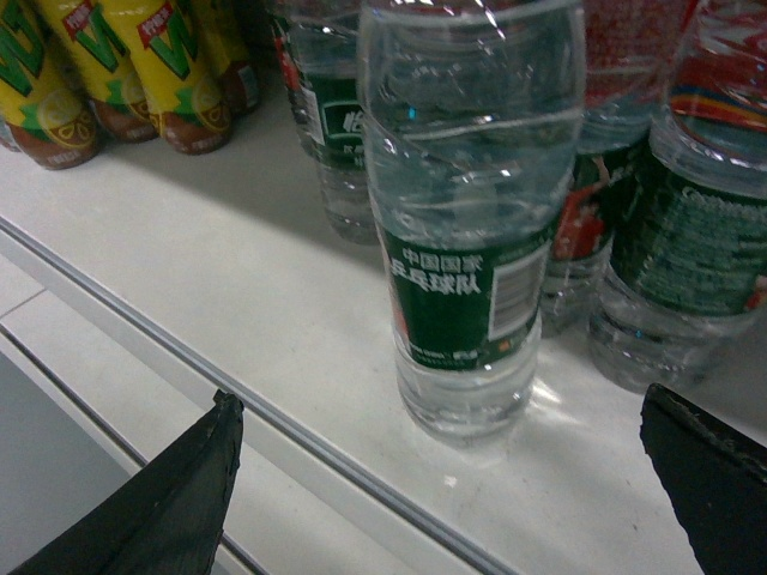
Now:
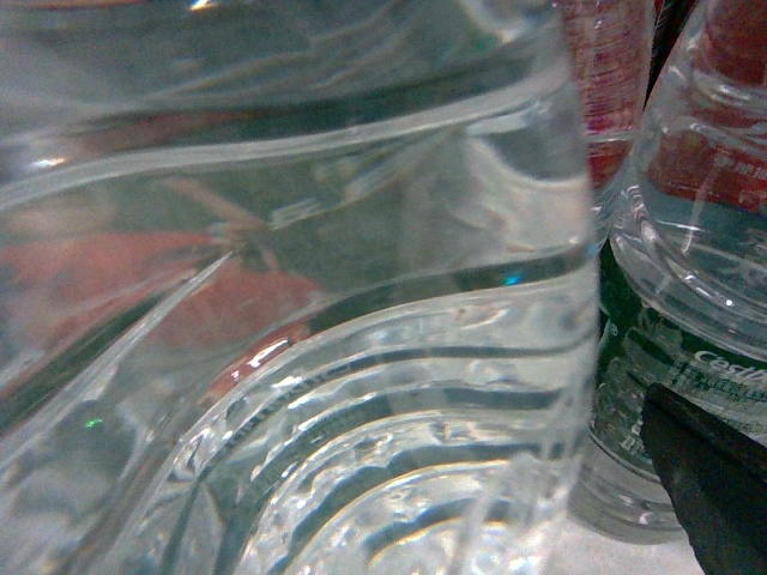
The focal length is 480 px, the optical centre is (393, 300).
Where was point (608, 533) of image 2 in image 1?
[629, 388]
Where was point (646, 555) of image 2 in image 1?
hidden
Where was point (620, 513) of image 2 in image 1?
[638, 361]
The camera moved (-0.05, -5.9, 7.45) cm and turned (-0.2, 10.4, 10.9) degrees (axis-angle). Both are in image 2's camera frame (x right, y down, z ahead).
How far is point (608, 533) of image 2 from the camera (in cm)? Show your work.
Match in image 1: (629, 388)
Lens distortion: small
Without the rotation = (629, 388) rotated by (0.2, -10.4, -10.9) degrees = (540, 345)
Parallax in y = 345 - 533 = -188 px
Pixels from centre = 345 - 300 = 45 px
Depth = (focal length * move down - pixels from centre * move ahead) / parallax = (480 * (-5.9) - 45 * 7.45) / (-188) = (-2832 - 335.25) / (-188) = -3167.25 / (-188) = 16.8 cm
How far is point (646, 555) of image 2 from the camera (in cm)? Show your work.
Match in image 1: hidden, so can't triangulate
Depth by eye: about 16.3 cm
